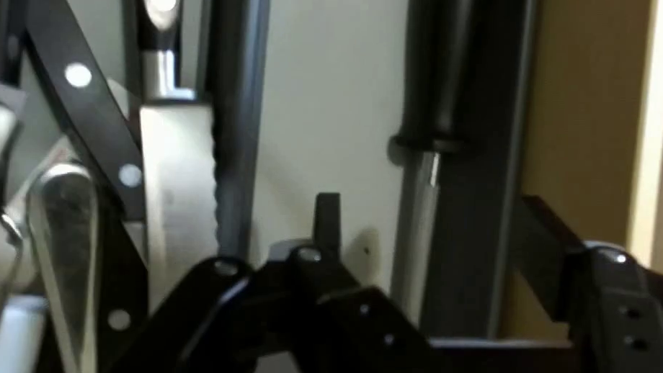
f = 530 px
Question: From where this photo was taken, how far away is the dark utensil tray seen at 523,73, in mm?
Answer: Depth: 220 mm.

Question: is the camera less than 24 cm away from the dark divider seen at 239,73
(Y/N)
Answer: Y

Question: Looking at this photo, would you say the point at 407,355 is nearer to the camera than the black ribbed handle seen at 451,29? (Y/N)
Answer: Y

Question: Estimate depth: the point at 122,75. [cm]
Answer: Estimated at 19.9 cm.

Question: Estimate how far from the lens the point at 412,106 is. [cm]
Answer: The camera is 24.4 cm from the point at 412,106.

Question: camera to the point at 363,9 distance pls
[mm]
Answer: Around 232 mm.

